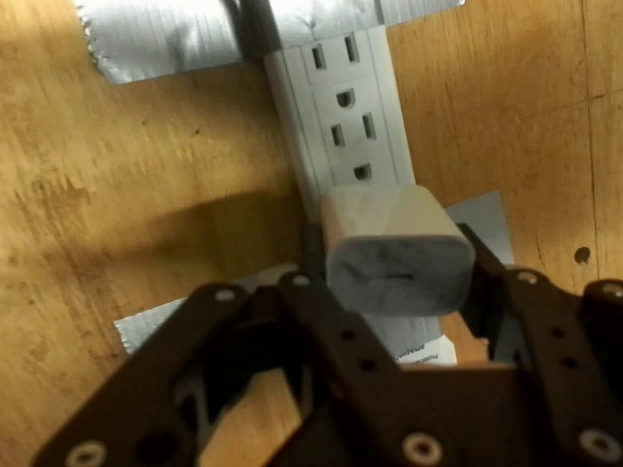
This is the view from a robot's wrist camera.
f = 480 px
Query: What depth would a depth sensor at the camera report for the spot at column 11, row 135?
Result: The spot at column 11, row 135 sits 178 mm from the camera.
Query: closest to cam between the spot at column 36, row 417 and the charging adaptor at column 399, row 279?
Result: Of the two, the spot at column 36, row 417 and the charging adaptor at column 399, row 279, the one nearest the camera is the charging adaptor at column 399, row 279.
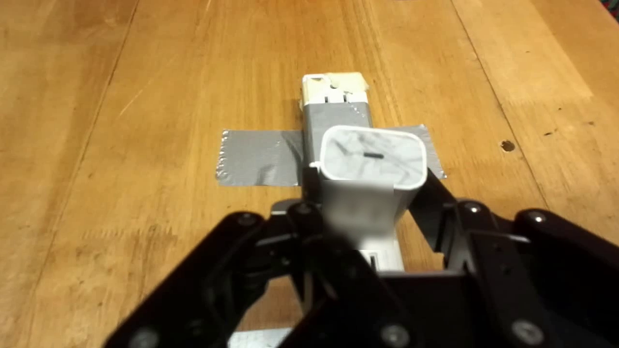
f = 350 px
Query: What depth would a depth sensor at the camera report for the spot at column 531, row 299?
Result: The spot at column 531, row 299 sits 74 mm from the camera.
Query: closest to cam between the spot at column 220, row 282 and the blocky charging adaptor at column 373, row 154?
Result: Of the two, the spot at column 220, row 282 and the blocky charging adaptor at column 373, row 154, the one nearest the camera is the spot at column 220, row 282.
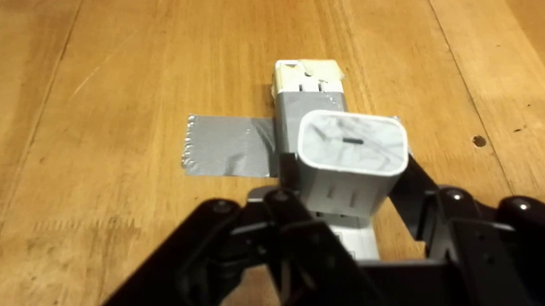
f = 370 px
Query: What depth would a depth sensor at the camera report for the wooden table at column 143, row 81?
Result: The wooden table at column 143, row 81 sits 270 mm from the camera.
Query: closest to cam between the spot at column 303, row 130 and the spot at column 213, row 93?
Result: Of the two, the spot at column 303, row 130 and the spot at column 213, row 93, the one nearest the camera is the spot at column 303, row 130.
